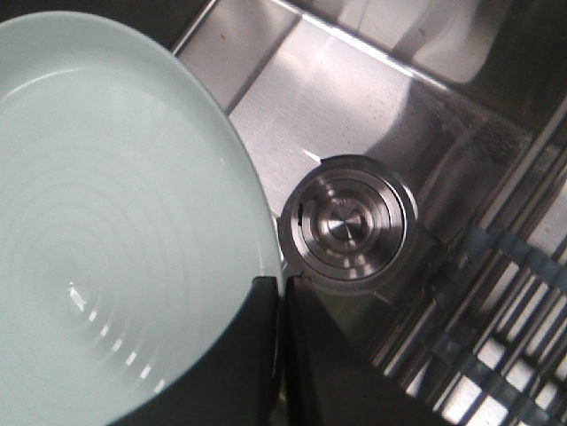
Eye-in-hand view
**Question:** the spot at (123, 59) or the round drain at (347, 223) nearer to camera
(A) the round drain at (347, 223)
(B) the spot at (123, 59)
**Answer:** B

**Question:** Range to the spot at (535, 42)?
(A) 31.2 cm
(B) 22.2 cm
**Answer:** A

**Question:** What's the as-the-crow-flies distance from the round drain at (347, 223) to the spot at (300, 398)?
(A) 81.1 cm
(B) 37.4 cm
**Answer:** B

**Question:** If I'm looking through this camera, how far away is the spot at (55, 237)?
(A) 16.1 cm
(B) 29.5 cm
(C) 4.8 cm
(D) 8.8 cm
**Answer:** A

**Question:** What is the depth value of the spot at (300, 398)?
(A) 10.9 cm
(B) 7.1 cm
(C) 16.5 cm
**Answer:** B

